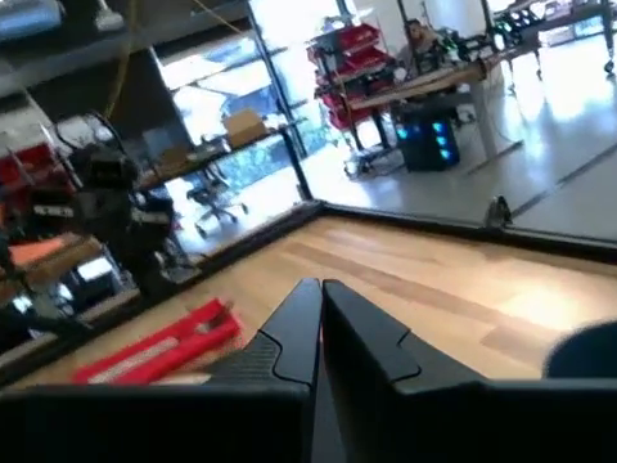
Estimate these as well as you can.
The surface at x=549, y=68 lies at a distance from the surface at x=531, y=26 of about 28.0 inches.
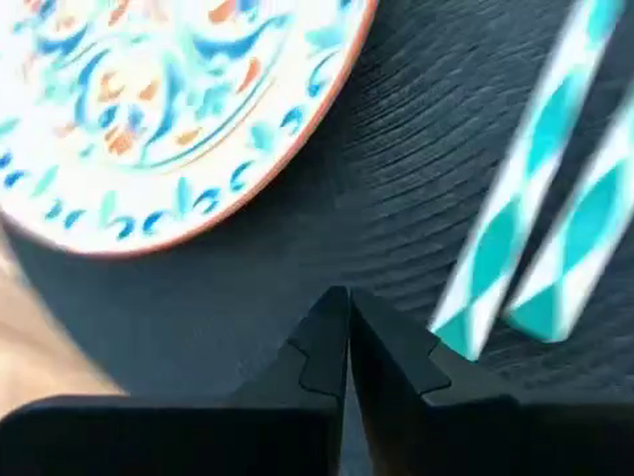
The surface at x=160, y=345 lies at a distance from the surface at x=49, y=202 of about 3.0 inches.
